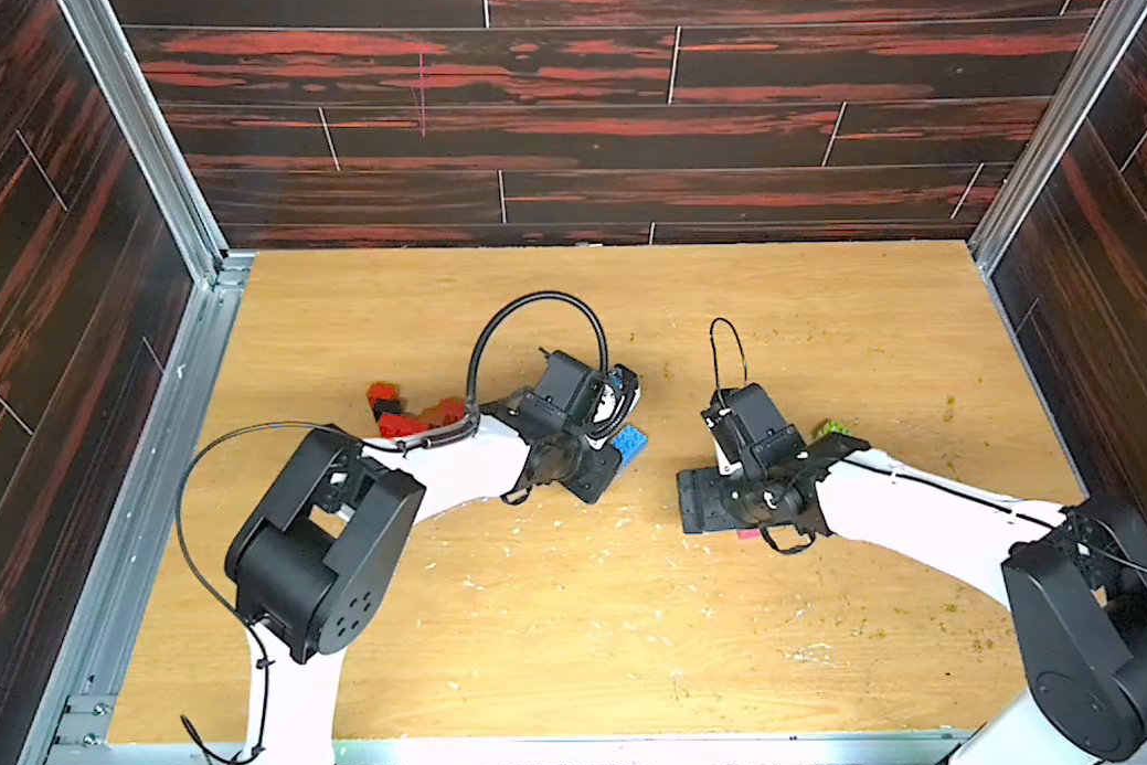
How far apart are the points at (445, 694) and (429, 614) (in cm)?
8.8
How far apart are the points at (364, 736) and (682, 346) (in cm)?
62.2
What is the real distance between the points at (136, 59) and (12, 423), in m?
0.46
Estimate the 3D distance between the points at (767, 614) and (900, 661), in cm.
14.2
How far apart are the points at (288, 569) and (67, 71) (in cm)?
72.3
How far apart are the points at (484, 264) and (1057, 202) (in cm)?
80.0
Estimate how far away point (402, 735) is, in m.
0.82
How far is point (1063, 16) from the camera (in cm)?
95.5
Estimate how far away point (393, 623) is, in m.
0.89
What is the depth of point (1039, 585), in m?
0.46
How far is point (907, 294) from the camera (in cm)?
120.6
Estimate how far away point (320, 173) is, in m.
1.13
